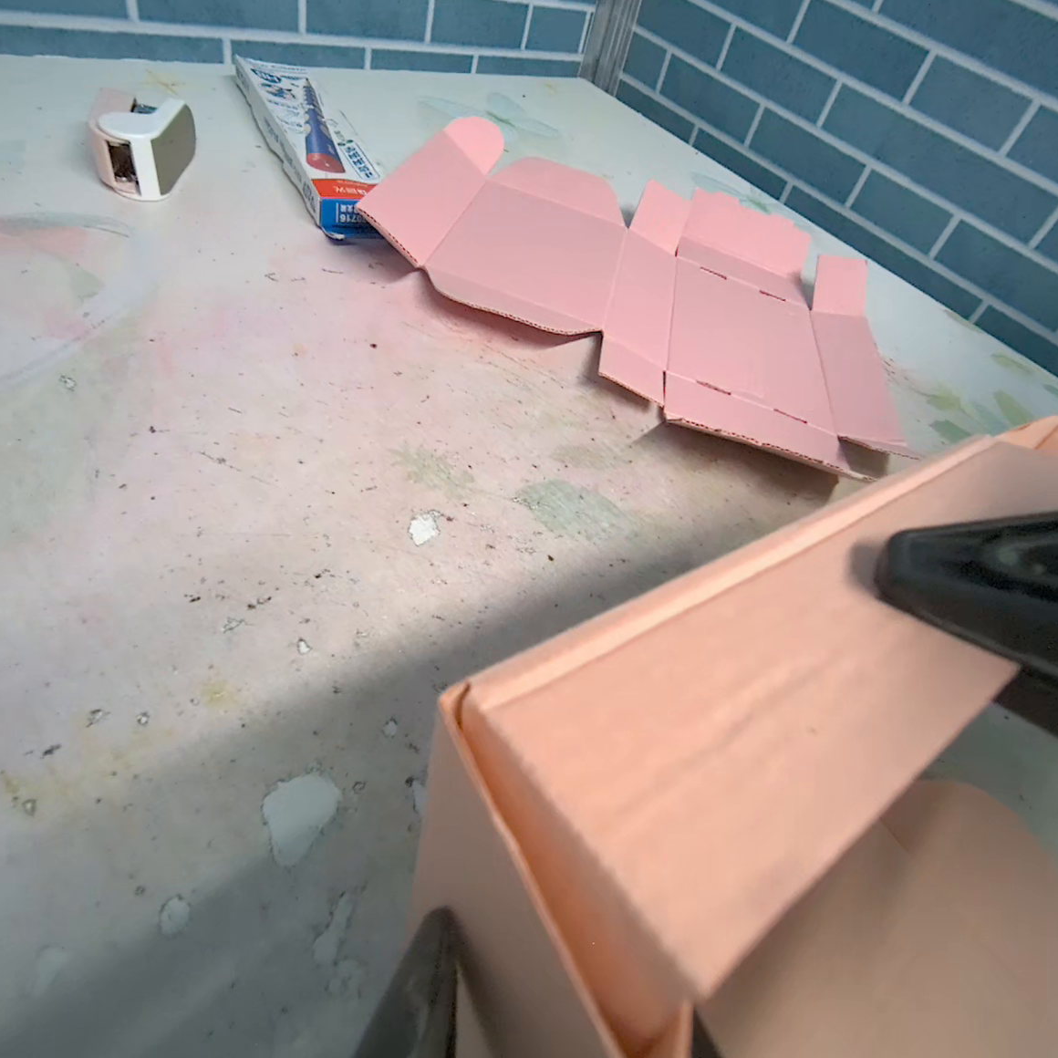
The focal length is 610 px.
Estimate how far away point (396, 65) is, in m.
0.561
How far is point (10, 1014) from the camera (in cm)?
12.3
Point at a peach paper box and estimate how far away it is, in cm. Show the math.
Position in the image: (766, 371)
Edges: (379, 184), (886, 381)
Apparent size = sqrt((886 - 379)**2 + (381 - 184)**2) = 544 px
Actual size ~ 32.6 cm
Depth = focal length * actual size / apparent size = 610 * 32.6 / 544 = 36.6 cm
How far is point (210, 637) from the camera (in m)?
0.181
